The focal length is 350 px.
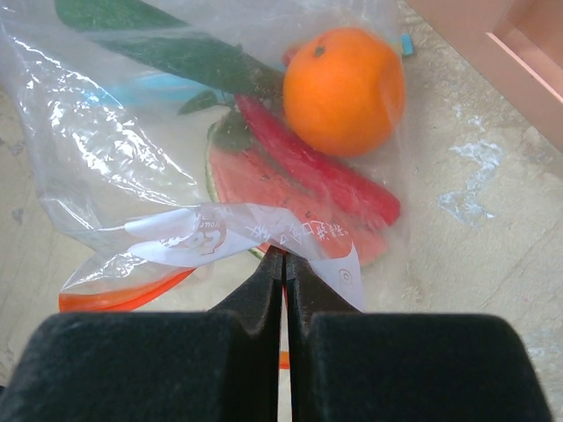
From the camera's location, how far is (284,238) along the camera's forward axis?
0.140 meters

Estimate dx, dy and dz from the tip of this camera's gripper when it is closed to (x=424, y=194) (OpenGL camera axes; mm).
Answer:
(100, 31, -98)

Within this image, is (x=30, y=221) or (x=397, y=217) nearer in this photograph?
(x=397, y=217)

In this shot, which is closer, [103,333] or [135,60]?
[103,333]

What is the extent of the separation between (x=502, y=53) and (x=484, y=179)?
0.263 feet

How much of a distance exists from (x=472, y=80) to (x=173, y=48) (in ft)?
0.754

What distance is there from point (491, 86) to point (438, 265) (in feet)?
0.425

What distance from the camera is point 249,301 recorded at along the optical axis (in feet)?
0.282

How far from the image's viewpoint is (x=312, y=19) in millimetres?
266

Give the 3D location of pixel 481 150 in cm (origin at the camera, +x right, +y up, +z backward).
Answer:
(13.5, 4.5, -23.8)

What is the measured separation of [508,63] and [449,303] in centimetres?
15.9

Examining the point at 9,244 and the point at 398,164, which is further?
the point at 9,244

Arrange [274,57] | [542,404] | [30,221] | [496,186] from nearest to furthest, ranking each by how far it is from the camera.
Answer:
[542,404]
[496,186]
[274,57]
[30,221]

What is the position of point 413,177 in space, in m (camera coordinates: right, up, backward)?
(0.091, 0.028, -0.250)

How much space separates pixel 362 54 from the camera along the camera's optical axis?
0.195 metres

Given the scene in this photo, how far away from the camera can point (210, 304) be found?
29.5 cm

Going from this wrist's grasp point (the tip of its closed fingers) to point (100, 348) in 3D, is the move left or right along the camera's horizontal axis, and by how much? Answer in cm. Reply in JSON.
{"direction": "left", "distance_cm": 1.6}

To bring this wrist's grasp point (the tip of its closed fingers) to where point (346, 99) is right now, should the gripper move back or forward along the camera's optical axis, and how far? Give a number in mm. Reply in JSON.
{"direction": "forward", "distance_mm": 41}

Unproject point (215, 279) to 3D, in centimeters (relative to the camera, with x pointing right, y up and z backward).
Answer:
(-6.2, -5.4, -29.4)

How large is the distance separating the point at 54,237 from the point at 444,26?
0.386 metres

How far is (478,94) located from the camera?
0.784ft

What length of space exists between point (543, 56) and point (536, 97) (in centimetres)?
3.6

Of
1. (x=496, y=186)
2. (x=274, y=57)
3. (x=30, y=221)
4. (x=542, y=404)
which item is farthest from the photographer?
(x=30, y=221)

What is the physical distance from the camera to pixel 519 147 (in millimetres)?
231

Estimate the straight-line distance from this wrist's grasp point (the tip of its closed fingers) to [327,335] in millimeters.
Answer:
117

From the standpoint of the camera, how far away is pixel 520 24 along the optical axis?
0.218 m

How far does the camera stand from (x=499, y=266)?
0.234m
